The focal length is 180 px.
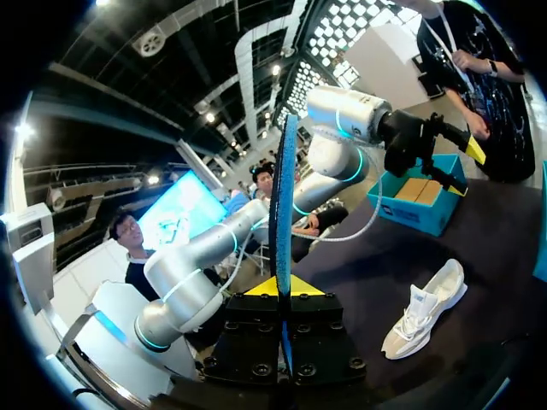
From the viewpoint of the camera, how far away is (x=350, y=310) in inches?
20.39

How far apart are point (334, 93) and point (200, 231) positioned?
1791 mm

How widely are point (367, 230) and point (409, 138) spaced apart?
0.65 metres

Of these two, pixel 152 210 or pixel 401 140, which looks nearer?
pixel 401 140

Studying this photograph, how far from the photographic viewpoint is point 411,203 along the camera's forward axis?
0.49 meters

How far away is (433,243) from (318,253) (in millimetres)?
603

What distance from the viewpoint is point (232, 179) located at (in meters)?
7.09

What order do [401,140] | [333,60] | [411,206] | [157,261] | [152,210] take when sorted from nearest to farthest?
[401,140]
[157,261]
[411,206]
[152,210]
[333,60]

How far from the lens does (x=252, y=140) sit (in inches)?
278.16

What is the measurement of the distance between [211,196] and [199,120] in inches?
210.33

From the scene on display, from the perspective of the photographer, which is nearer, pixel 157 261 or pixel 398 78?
pixel 157 261

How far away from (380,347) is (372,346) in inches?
1.11

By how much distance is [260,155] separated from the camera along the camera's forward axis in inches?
273.86

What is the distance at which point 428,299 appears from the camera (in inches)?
9.20

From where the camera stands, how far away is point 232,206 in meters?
3.22

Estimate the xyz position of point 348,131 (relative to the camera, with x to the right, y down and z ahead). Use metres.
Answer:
(0.124, -0.157, 0.318)

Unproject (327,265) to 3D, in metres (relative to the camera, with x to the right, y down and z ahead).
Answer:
(0.200, 0.263, 0.813)

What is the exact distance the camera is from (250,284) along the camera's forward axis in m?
3.10

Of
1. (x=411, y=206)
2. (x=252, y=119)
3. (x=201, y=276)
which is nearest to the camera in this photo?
(x=201, y=276)

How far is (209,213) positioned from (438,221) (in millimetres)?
1882

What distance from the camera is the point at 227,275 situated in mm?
3979

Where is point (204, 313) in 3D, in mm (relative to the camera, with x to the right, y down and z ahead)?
(-168, 216, 302)
